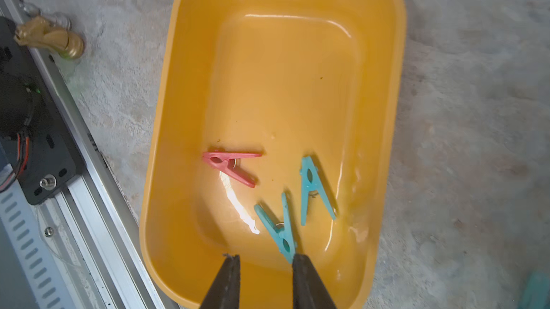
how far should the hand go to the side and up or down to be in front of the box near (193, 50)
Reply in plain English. 6.9 centimetres left and 5.0 centimetres up, then it's aligned.
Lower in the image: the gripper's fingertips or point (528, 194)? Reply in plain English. In the image, the gripper's fingertips appear lower than point (528, 194).
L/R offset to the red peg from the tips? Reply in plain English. Should be 3.5 centimetres left.
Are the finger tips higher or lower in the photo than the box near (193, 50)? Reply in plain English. The finger tips are lower in the photo.
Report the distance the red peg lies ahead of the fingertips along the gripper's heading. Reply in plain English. About 12.6 centimetres.
